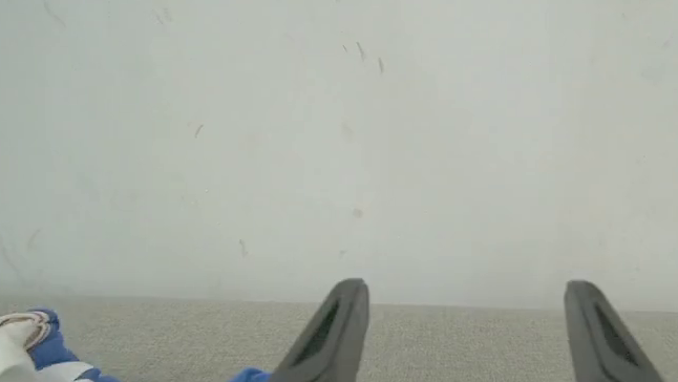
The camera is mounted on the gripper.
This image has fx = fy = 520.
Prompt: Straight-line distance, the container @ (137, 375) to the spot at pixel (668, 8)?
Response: no container in view

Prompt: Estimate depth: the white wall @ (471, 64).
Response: 49.6 centimetres

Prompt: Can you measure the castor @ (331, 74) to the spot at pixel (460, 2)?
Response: not in view

